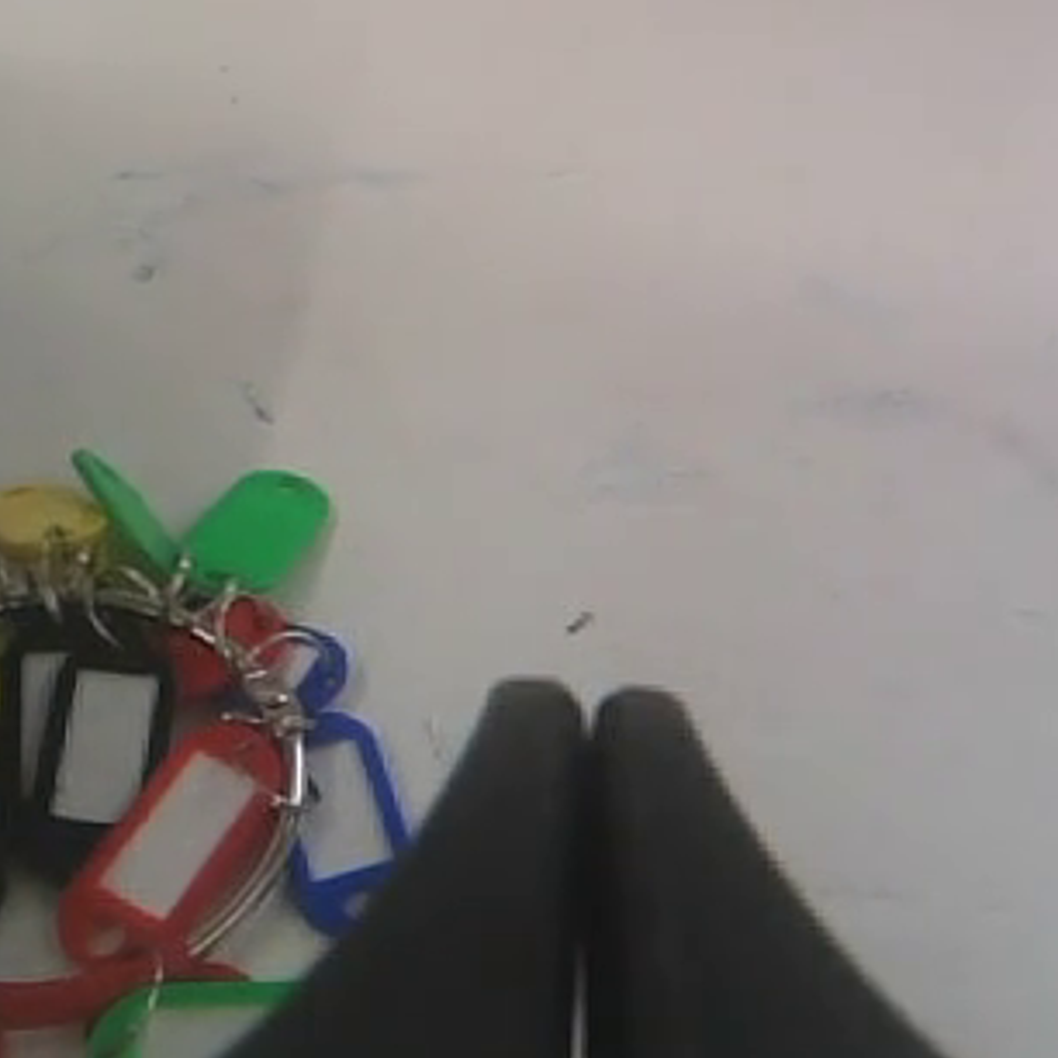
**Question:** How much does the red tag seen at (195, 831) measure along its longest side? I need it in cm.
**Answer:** Approx. 4.9 cm.

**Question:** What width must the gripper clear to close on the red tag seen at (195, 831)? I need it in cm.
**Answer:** Approx. 2.3 cm.

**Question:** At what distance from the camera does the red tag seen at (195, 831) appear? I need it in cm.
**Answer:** Approx. 30.0 cm.

